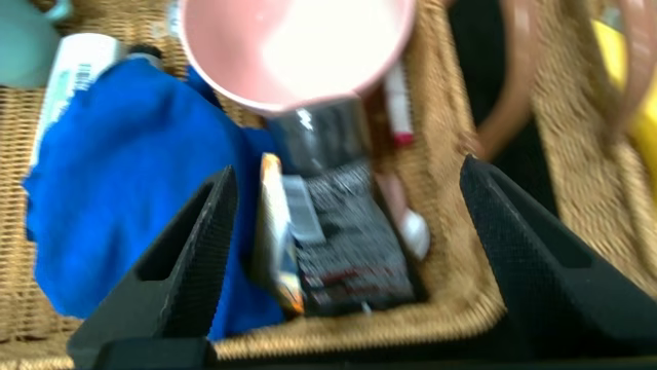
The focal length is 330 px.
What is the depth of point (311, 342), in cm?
17.4
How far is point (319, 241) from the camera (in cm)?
17.6
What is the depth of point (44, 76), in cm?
29.5
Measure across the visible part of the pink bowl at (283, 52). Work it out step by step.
Real size ~ 13.4 cm
Edge pixels: (189, 57), (397, 57)
Size in pixels = 397 - 189 = 208 px
